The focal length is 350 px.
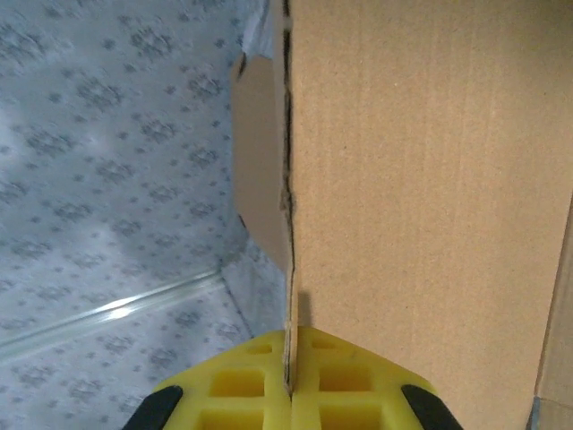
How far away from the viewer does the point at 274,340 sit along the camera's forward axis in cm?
8.3

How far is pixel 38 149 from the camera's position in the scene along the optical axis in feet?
1.376

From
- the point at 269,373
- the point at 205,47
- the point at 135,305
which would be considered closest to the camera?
the point at 269,373

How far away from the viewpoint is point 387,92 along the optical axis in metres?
0.106

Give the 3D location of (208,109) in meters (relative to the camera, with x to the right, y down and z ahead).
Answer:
(-0.114, -0.151, 0.498)

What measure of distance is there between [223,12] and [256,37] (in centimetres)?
6.8

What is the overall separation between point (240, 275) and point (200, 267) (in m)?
0.147

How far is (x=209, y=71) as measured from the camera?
46.0 centimetres

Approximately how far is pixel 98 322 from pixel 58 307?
7.8 centimetres

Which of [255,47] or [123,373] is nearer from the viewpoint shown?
[255,47]

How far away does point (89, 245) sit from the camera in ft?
1.832

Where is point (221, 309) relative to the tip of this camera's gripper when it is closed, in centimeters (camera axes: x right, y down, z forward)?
(-14.1, 16.3, 64.5)

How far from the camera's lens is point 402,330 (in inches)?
5.13

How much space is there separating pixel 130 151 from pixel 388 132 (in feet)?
1.487

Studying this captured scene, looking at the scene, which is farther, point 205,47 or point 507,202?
point 205,47

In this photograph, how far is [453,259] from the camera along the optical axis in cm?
13.0

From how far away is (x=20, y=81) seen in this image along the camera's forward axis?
36.6 centimetres

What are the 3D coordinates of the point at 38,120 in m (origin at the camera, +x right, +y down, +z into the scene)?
(-0.287, -0.109, 0.399)

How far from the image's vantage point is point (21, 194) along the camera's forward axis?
447 millimetres

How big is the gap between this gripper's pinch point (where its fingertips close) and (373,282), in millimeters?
42

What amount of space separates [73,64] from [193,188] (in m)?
0.253

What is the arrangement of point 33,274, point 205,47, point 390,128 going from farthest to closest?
point 33,274
point 205,47
point 390,128

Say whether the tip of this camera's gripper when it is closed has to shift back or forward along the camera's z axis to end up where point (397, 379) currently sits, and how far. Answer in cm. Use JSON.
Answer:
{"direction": "back", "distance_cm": 2.8}

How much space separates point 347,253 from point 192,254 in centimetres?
62.9

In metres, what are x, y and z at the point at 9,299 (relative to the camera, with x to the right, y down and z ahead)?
(-0.443, 0.134, 0.551)

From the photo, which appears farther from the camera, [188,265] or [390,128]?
[188,265]

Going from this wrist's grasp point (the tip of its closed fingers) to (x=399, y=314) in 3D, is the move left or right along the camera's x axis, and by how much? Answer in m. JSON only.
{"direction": "right", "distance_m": 0.040}
